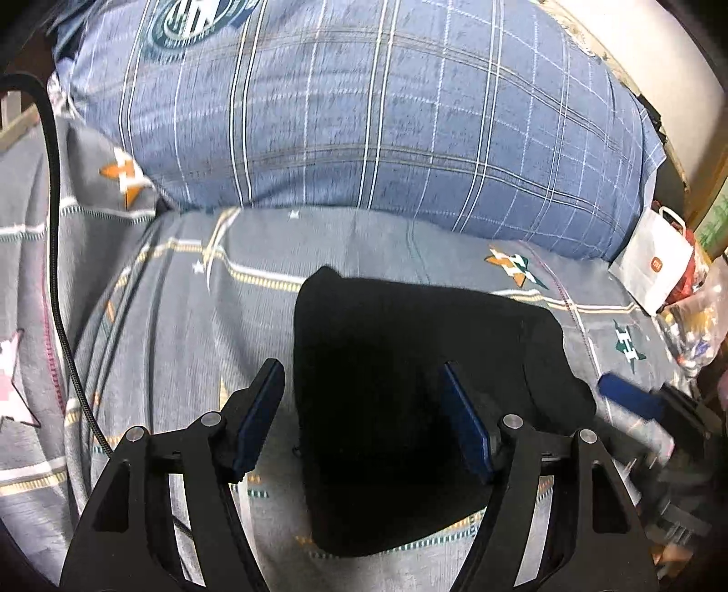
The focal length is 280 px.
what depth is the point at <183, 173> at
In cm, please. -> 26.9 centimetres.
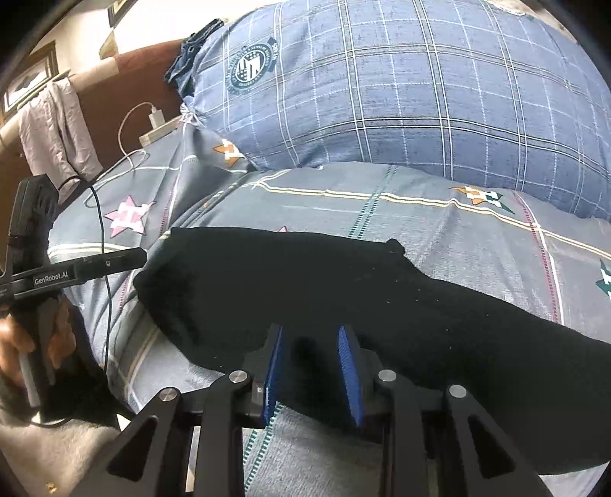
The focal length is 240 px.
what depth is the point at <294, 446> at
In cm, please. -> 12.9 centimetres.
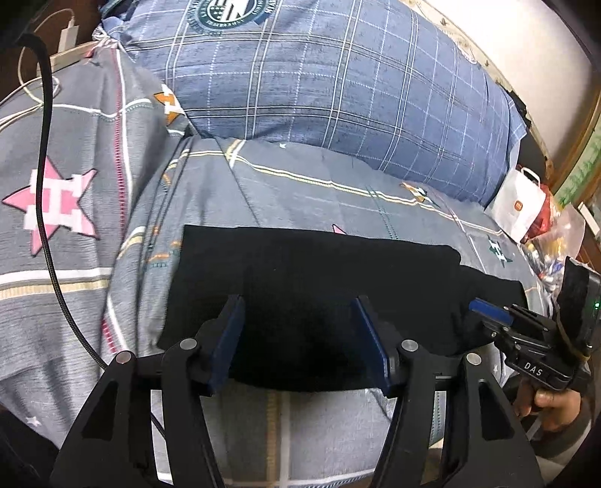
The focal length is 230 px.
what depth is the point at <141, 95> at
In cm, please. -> 19.7 centimetres.
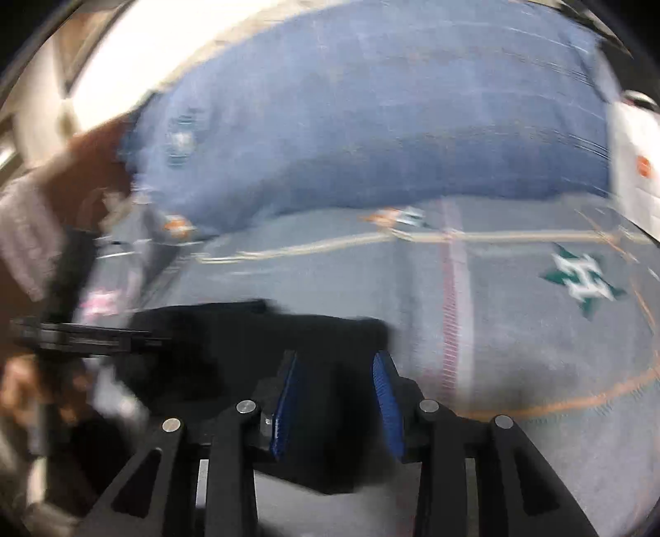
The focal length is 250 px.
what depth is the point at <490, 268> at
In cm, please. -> 22.1 centimetres.
